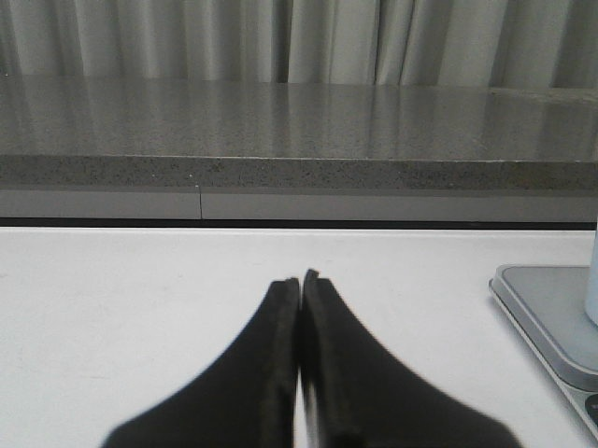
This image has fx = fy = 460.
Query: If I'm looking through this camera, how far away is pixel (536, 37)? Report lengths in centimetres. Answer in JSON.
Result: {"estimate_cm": 116.1}
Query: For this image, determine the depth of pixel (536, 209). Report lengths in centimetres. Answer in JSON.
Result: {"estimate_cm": 61.0}
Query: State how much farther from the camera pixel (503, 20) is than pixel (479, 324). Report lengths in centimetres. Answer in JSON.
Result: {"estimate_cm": 68.9}
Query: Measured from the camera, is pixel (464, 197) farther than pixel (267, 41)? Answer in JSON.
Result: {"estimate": false}
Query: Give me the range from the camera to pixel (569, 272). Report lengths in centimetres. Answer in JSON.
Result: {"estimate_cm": 44.0}
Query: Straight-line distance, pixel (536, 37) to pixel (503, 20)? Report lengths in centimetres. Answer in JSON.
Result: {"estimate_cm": 12.0}
